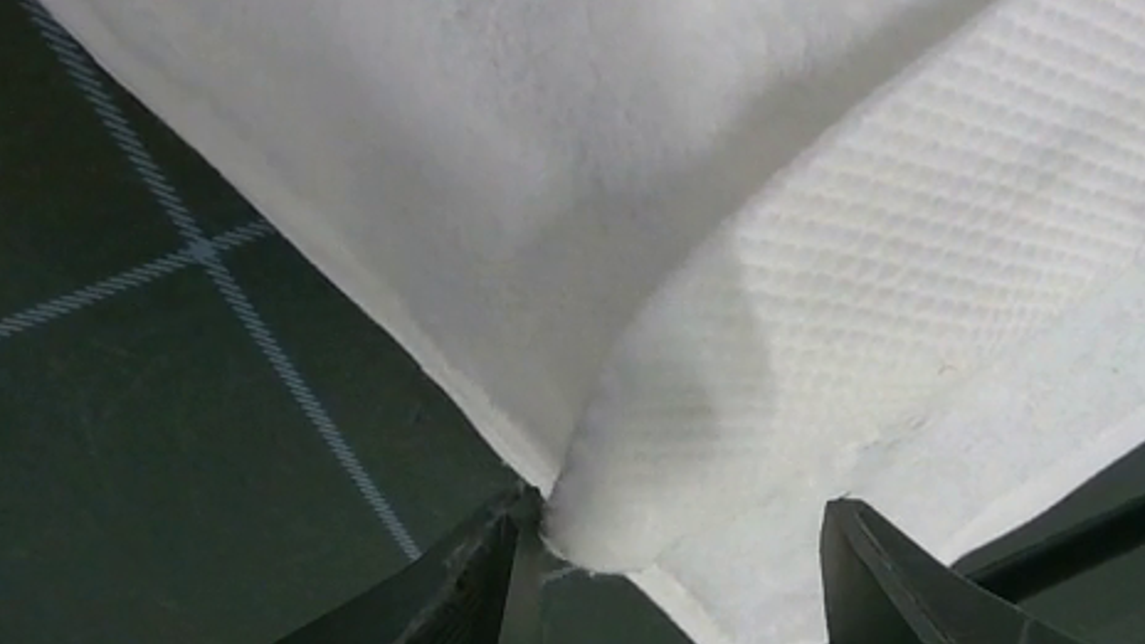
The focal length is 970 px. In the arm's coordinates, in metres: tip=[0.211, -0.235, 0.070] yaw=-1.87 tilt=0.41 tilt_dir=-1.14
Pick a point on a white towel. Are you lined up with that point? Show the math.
White towel: pixel (499, 43)
Spot straight below the gripper: (649, 438)
Error right in the image ≈ -0.015 m
Error up in the image ≈ 0.059 m
Image right, in the arm's axes = (cos(yaw), sin(yaw)) = (cos(-1.87), sin(-1.87)) = (-0.295, -0.956)
Image up, in the arm's axes = (-sin(yaw), cos(yaw)) = (0.956, -0.295)
Move = error right × image right + error up × image up = -0.015 × (-0.295, -0.956) + 0.059 × (0.956, -0.295) = (0.061, -0.003) m
New position = tip + move = (0.211, -0.235) + (0.061, -0.003) = (0.272, -0.238) m
Length of the move = √(0.061² + (-0.003)²) = 0.061 m
Lined up (within 0.02 m)? 0.061 ≥ 0.02, so no
